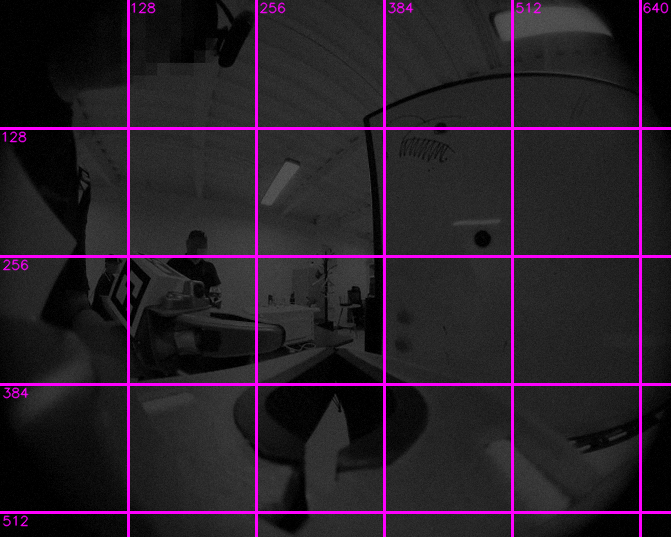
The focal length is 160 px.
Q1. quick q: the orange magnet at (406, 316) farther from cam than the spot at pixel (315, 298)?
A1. No

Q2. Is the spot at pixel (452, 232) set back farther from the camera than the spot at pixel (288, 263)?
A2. No

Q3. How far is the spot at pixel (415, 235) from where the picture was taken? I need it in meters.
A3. 0.31 metres.

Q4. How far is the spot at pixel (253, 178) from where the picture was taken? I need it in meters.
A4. About 2.27 metres.

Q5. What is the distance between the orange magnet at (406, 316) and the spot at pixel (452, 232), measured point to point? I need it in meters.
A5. About 0.19 metres, straight-line.

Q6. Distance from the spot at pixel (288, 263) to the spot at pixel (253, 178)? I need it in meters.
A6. I get 1.86 metres.

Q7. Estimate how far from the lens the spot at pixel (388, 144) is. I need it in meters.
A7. Its depth is about 0.35 metres.

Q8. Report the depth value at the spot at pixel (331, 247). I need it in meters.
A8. Estimated at 3.99 metres.

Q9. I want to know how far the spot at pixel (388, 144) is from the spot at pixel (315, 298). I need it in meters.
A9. It's about 2.75 metres.

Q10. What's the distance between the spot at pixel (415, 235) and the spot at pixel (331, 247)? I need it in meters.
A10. I get 3.72 metres.

